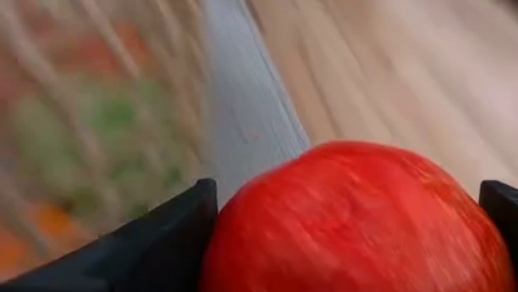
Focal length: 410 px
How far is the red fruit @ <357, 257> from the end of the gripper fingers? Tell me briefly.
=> The gap from the gripper tips to the red fruit @ <357, 257> is around 0.034 m.
